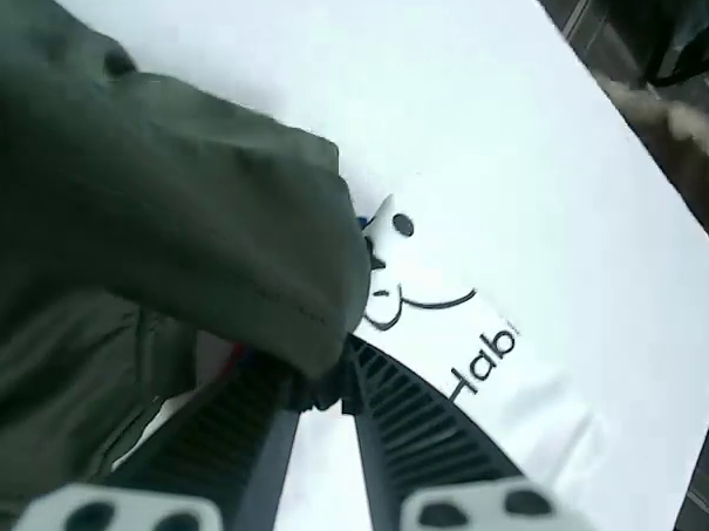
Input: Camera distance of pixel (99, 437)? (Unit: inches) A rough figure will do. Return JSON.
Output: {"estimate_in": 7}
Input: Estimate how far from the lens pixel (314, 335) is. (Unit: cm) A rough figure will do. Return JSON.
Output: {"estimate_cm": 13}
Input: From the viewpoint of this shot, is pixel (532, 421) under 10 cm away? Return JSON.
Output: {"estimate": false}
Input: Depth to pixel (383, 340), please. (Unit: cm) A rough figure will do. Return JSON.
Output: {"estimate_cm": 21}
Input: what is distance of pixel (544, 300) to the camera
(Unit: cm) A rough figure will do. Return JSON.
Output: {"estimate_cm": 34}
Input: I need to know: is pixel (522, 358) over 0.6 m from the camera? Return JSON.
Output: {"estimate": false}
